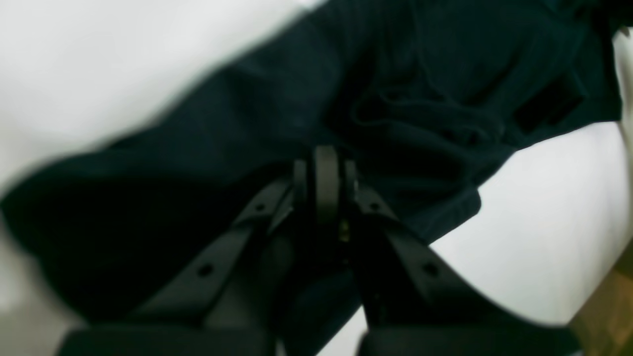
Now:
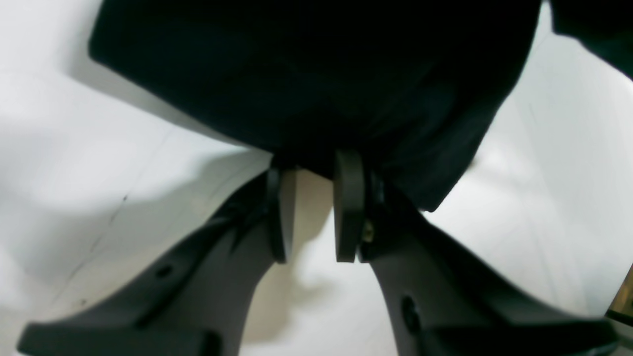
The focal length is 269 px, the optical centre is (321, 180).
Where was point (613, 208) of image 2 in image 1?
[515, 298]
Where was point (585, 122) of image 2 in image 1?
[495, 227]
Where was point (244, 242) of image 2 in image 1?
on the gripper
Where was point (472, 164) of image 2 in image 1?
hidden
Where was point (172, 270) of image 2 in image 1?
on the gripper
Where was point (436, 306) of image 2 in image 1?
on the gripper
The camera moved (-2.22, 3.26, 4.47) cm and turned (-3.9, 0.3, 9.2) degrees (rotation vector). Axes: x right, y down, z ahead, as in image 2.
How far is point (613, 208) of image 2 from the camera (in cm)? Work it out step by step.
Match in image 1: (515, 298)
Lens distortion: too large to triangulate
Depth by eye ≈ 15.8 cm
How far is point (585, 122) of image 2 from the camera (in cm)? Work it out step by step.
Match in image 1: (495, 227)
Lens distortion: small
Without the rotation = (495, 227) rotated by (3.9, -0.3, -9.2) degrees = (496, 180)
Disparity in x = 496 - 585 = -89 px
Pixels from centre = 496 - 321 = 175 px
Depth = (focal length × move right - pixels from centre × move ahead) / disparity = (269 × (-2.22) - 175 × 4.47) / (-89) = (-597.18 - 782.25) / (-89) = -1379.43 / (-89) = 15.5 cm
